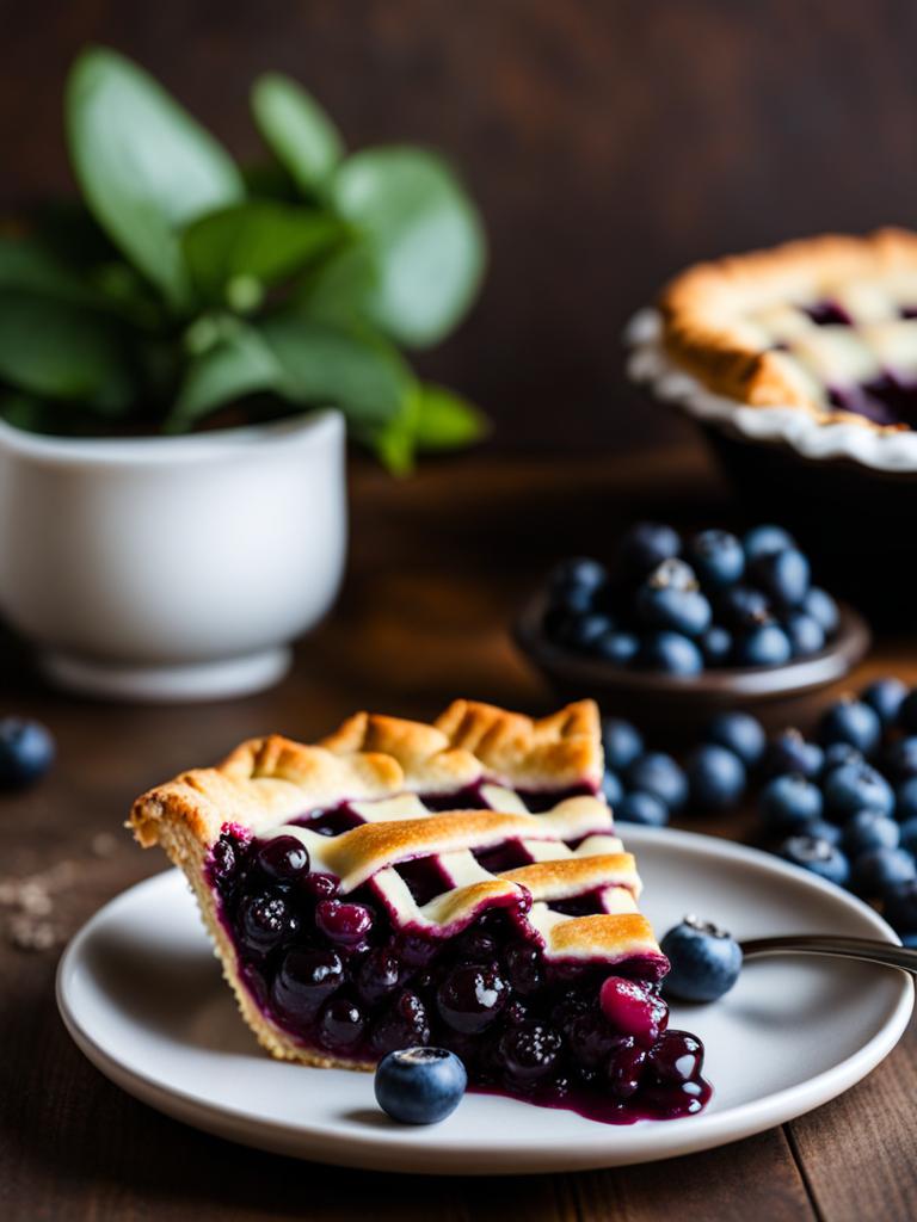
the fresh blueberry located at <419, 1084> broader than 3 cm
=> Nope
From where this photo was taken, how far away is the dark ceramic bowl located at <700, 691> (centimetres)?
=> 68.3 cm
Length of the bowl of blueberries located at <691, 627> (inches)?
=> 3.7 in
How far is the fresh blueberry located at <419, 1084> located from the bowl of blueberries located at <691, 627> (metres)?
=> 0.221 m
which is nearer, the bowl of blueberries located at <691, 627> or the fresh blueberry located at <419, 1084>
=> The fresh blueberry
